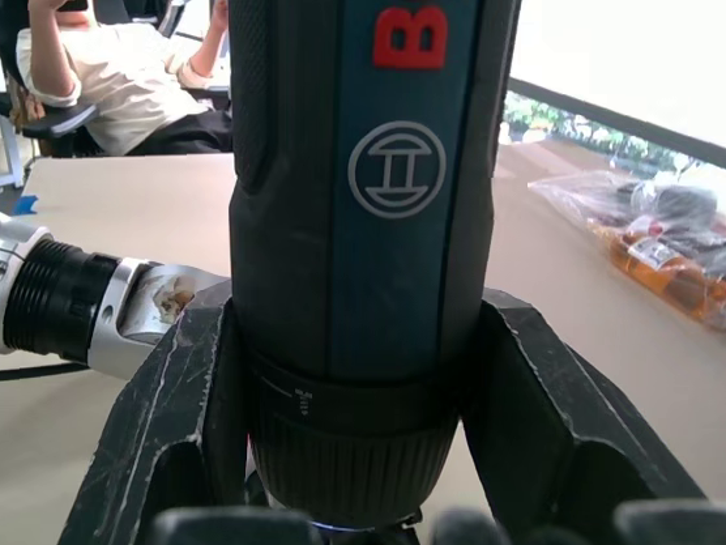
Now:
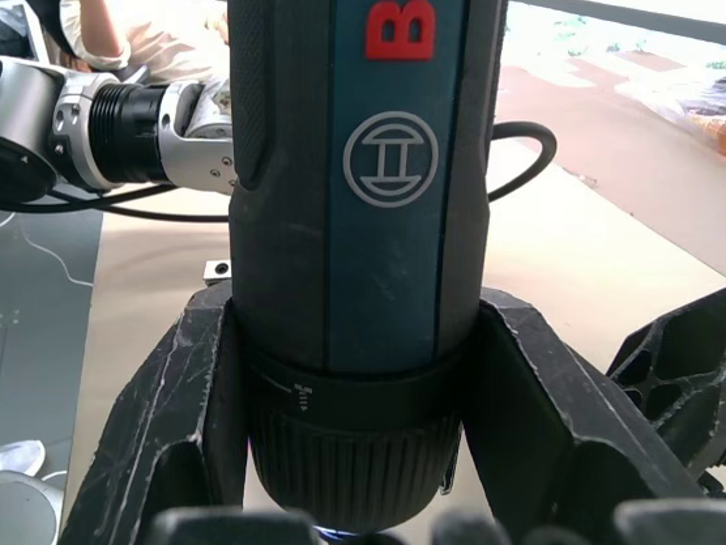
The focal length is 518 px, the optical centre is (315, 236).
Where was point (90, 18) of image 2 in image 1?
[42, 59]
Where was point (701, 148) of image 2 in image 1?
[598, 257]
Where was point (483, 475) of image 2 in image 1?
on the gripper
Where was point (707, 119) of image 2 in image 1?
[602, 229]
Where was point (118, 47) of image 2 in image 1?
[68, 88]
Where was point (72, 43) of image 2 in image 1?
[23, 75]
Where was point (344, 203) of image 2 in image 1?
moved
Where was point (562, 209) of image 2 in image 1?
hidden
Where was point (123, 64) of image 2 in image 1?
[71, 103]
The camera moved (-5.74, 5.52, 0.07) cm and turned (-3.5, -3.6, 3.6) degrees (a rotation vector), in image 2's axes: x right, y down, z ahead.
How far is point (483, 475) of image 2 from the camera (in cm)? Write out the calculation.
Same point in image 1: it moves with the camera, so can't triangulate
Depth ≈ 7.8 cm
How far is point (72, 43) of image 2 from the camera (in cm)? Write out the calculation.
Same point in image 1: (23, 75)
Lens distortion: small
Without the rotation = (23, 75) rotated by (3.5, 3.6, -3.6) degrees = (49, 63)
Shift in x = 49 - 72 = -23 px
Pixels from centre = 49 - 315 = -266 px
Depth = (focal length × move right - pixels from centre × move ahead) / shift = (518 × (-5.74) - (-266) × 0.07) / (-23) = (-2973.32 - (-18.62)) / (-23) = -2954.7 / (-23) = 128.5 cm
